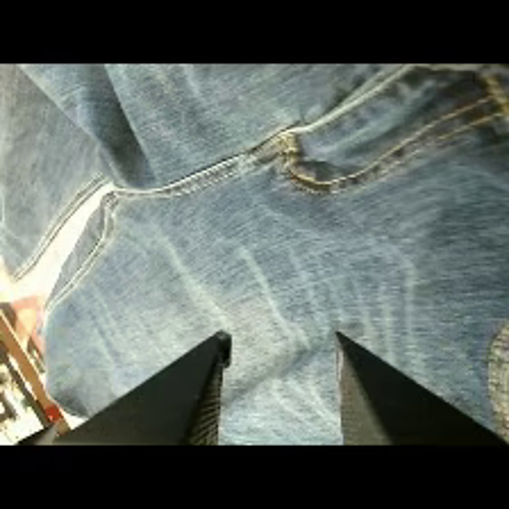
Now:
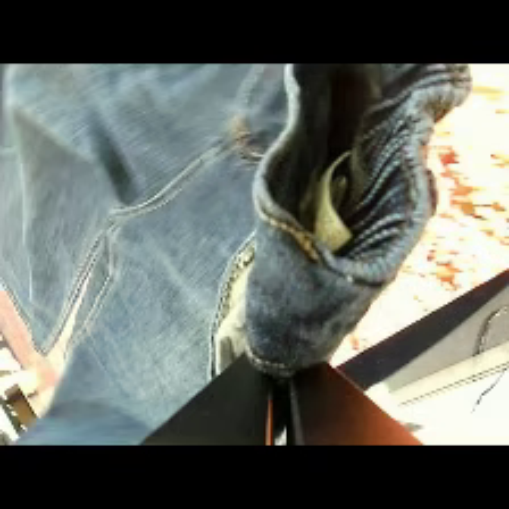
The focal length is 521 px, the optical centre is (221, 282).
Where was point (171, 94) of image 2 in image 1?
[204, 82]
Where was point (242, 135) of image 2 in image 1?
[287, 151]
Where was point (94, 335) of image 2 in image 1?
[82, 291]
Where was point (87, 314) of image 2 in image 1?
[75, 271]
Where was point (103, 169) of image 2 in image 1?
[107, 136]
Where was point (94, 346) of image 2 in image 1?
[82, 300]
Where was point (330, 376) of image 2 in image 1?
on the gripper
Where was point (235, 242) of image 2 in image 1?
[257, 253]
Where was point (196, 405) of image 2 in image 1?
on the gripper
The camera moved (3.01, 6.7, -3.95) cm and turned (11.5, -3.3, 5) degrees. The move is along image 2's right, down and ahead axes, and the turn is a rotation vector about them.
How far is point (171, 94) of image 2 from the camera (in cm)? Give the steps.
In image 1: (204, 82)
Lens distortion: small
Without the rotation = (204, 82) rotated by (-11.5, 3.3, -5) degrees = (222, 196)
Parallax in y = 196 - 94 = 102 px
Pixels from centre = 196 - 282 = -86 px
Depth = (focal length * move down - pixels from centre * move ahead) / parallax = (521 * 6.7 - (-86) * (-3.95)) / 102 = (3490.7 - 339.7) / 102 = 3151 / 102 = 30.9 cm
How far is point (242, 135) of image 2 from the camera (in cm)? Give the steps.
In image 1: (287, 151)
Lens distortion: small
Without the rotation = (287, 151) rotated by (-11.5, 3.3, -5) degrees = (308, 251)
Parallax in y = 251 - 135 = 116 px
Pixels from centre = 251 - 282 = -31 px
Depth = (focal length * move down - pixels from centre * move ahead) / parallax = (521 * 6.7 - (-31) * (-3.95)) / 116 = (3490.7 - 122.45) / 116 = 3368.25 / 116 = 29.0 cm
